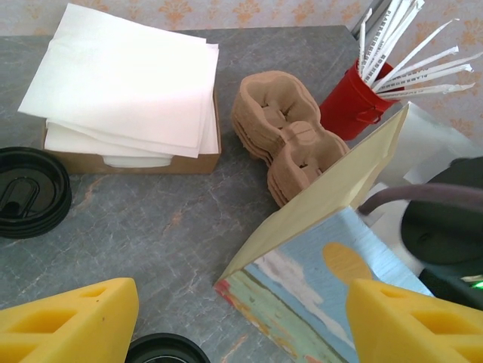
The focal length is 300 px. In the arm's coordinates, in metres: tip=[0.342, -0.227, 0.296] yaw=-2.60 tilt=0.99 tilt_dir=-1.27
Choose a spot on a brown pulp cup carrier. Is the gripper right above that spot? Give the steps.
Brown pulp cup carrier: pixel (275, 113)
Spot straight below the gripper: (158, 327)
Offset right in the image ≈ 0.131 m
Offset up in the image ≈ 0.288 m
Image right, in the arm's axes = (cos(yaw), sin(yaw)) = (cos(-2.60), sin(-2.60)) = (-0.857, -0.516)
Image up, in the arm's axes = (-sin(yaw), cos(yaw)) = (0.516, -0.857)
Move = offset right × image right + offset up × image up = 0.131 × (-0.857, -0.516) + 0.288 × (0.516, -0.857) = (0.036, -0.314) m
Goal = tip + move = (0.342, -0.227) + (0.036, -0.314) = (0.378, -0.541) m
Length of the move = √(0.036² + (-0.314)²) = 0.316 m
Lined up (within 0.02 m)? 0.316 ≥ 0.02, so no
